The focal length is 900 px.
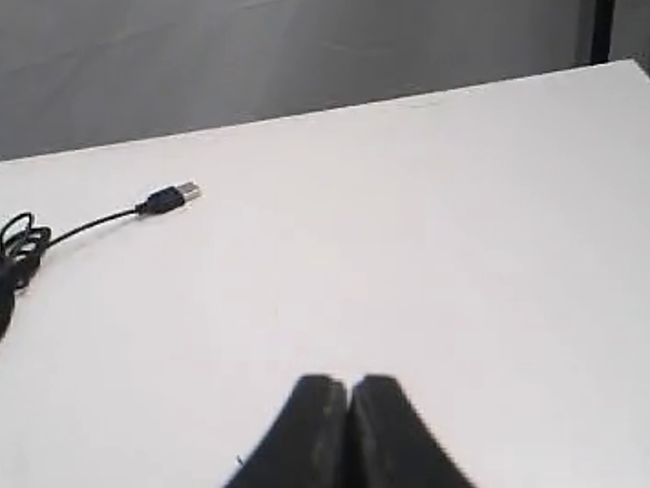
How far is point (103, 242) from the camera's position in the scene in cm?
53.5

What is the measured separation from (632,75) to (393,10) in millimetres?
462

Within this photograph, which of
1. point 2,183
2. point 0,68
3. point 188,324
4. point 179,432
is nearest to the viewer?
point 179,432

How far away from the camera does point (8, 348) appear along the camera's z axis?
1.542 feet

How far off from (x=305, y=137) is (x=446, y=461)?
0.52 m

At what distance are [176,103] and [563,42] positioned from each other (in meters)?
0.47

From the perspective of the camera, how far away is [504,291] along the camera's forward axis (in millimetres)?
460

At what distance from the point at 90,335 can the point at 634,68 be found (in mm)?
408

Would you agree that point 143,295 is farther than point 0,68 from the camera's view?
No

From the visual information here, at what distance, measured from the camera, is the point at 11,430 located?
424 millimetres

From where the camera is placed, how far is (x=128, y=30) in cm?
100.0

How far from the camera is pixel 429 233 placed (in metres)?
0.51

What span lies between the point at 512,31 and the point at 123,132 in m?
0.48

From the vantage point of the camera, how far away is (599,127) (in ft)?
1.87

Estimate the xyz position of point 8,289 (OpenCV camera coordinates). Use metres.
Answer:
(-0.172, 0.025, 0.493)

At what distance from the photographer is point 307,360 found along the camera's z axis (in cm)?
43.7

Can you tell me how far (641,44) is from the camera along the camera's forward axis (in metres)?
1.12

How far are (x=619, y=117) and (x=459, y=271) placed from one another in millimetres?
182

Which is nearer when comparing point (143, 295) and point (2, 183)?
point (143, 295)

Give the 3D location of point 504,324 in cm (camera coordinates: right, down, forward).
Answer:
(8.8, 3.9, 44.1)

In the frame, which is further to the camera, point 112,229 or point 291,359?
point 112,229

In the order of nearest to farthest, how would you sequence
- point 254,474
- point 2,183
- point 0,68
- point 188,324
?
point 254,474 → point 188,324 → point 2,183 → point 0,68

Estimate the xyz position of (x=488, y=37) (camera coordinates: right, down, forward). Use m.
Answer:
(0.196, -0.247, 1.075)
